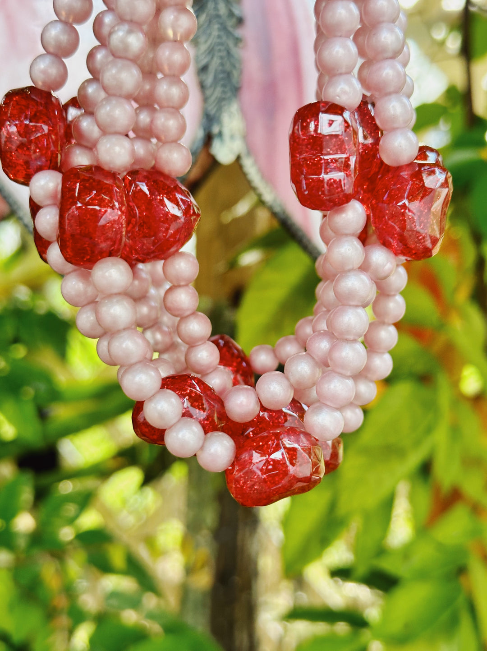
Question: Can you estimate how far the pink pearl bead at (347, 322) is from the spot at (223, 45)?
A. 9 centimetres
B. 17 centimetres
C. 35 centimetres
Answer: A.

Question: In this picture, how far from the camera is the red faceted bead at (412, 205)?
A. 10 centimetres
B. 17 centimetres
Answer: B.

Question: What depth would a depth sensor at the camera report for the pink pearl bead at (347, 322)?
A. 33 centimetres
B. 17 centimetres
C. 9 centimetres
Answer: B.

